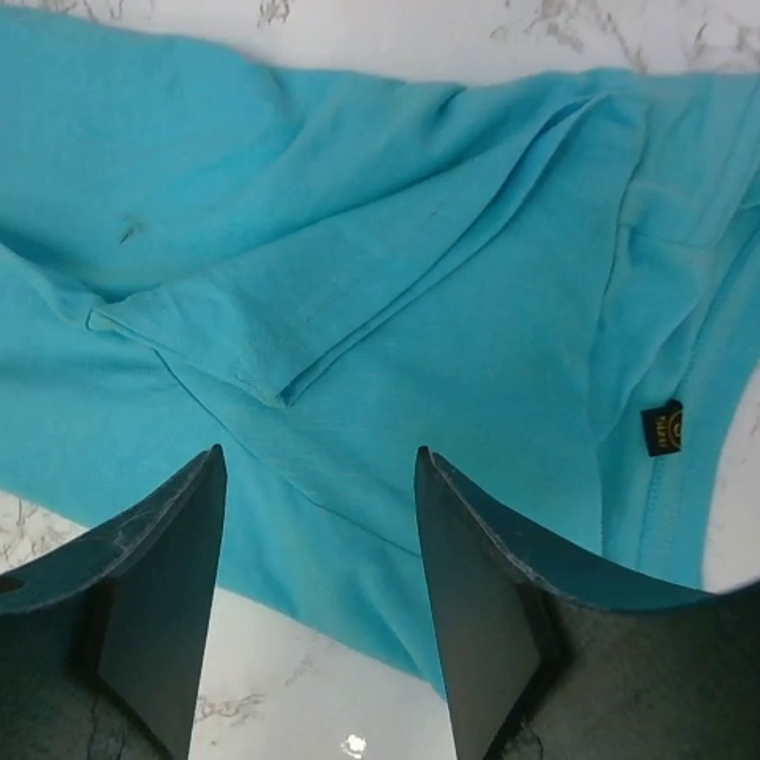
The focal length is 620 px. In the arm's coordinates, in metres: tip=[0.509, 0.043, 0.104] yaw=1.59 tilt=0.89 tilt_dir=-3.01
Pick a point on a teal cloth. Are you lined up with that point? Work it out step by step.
Teal cloth: at (119, 252)
Going straight down, the gripper lands at: (349, 443)
Error right in the picture ≈ -0.092 m
Error up in the picture ≈ 0.074 m
Picture right, in the arm's axes = (cos(yaw), sin(yaw)) = (cos(1.59), sin(1.59)) = (-0.019, 1.000)
Picture up, in the arm's axes = (-sin(yaw), cos(yaw)) = (-1.000, -0.019)
Move = error right × picture right + error up × picture up = -0.092 × (-0.019, 1.000) + 0.074 × (-1.000, -0.019) = (-0.072, -0.093) m
New position = tip + move = (0.509, 0.043) + (-0.072, -0.093) = (0.437, -0.050) m
Length of the move = √((-0.072)² + (-0.093)²) = 0.118 m
Lined up (within 0.02 m)? 0.118 ≥ 0.02, so no
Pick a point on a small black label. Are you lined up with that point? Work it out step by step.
Small black label: at (662, 423)
Going straight down, the gripper lands at: (349, 443)
Error right in the picture ≈ 0.105 m
Error up in the picture ≈ 0.007 m
Picture right, in the arm's axes = (cos(yaw), sin(yaw)) = (cos(1.59), sin(1.59)) = (-0.019, 1.000)
Picture up, in the arm's axes = (-sin(yaw), cos(yaw)) = (-1.000, -0.019)
Move = error right × picture right + error up × picture up = 0.105 × (-0.019, 1.000) + 0.007 × (-1.000, -0.019) = (-0.009, 0.105) m
New position = tip + move = (0.509, 0.043) + (-0.009, 0.105) = (0.500, 0.148) m
Length of the move = √((-0.009)² + 0.105²) = 0.105 m
Lined up (within 0.02 m)? 0.105 ≥ 0.02, so no
